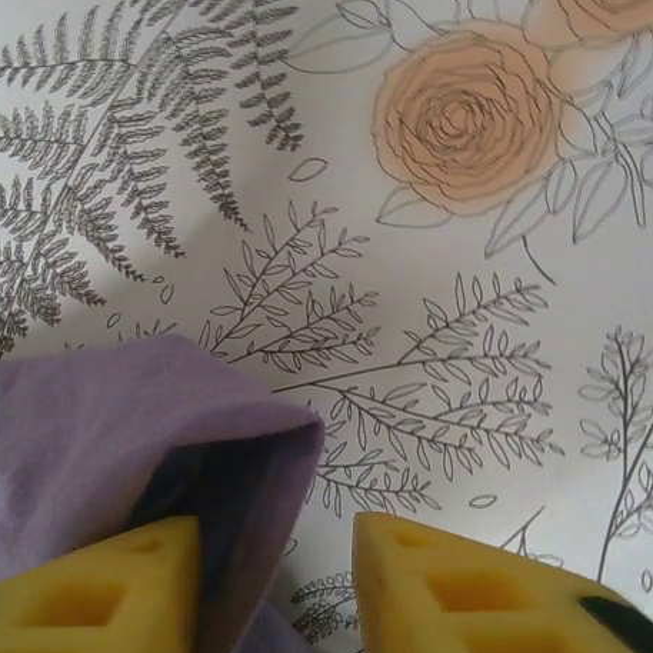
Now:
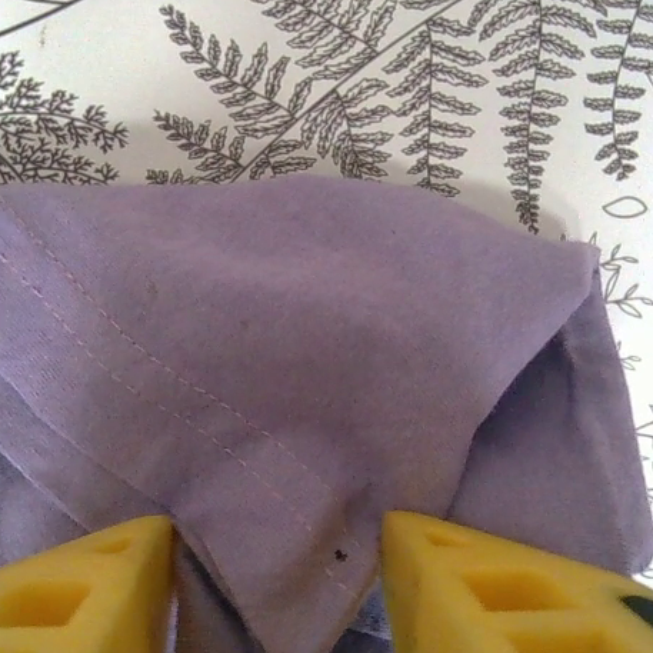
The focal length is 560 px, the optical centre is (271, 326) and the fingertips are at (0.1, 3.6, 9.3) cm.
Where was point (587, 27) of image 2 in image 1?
[222, 52]
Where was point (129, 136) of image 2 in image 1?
out of view
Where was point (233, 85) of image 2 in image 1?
[5, 211]
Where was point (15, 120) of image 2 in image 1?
out of view
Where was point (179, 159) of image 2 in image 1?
out of view
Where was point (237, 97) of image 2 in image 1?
[10, 218]
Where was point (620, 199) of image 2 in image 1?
[301, 164]
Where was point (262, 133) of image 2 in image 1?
[30, 236]
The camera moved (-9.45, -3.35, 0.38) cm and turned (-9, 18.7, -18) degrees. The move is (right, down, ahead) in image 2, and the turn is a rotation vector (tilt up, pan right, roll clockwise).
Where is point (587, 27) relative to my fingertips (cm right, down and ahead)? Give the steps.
In image 1: (222, 52)
Lens distortion: small
With the camera's turn undone = (222, 52) rotated by (9, -18.7, 18) degrees = (135, -122)
Shift in x = 135 - 587 = -452 px
Pixels from centre = 135 - 271 = -136 px
Depth = (focal length · move right - pixels from centre · move ahead) / shift = (560 · (-9.45) - (-136) · 0.38) / (-452) = (-5292 - (-51.68)) / (-452) = -5240.32 / (-452) = 11.6 cm
Right of the camera ≈ 6.7 cm
Down from the camera ≈ -6.3 cm
Offset = (right, down, depth) - fingertips = (6.7, -6.3, 11.6) - (0.1, 3.6, 9.3) = (6.6, -9.9, 2.3) cm
If I closed now, would that point be between the fingertips? no
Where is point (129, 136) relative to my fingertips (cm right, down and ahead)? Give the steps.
In image 1: out of view, so can't triangulate
Estimated depth ≈ 11.5 cm
Right of the camera = (x - centre x) · depth / focal length = (129 - 271) · 11.5 / 560 = -2.9 cm
Down from the camera = (y - centre y) · depth / focal length = (136 - 326) · 11.5 / 560 = -3.9 cm
Offset = (right, down, depth) - fingertips = (-2.9, -3.9, 11.5) - (0.1, 3.6, 9.3) = (-3.0, -7.5, 2.2) cm
If I closed now, would that point be between the fingertips? no
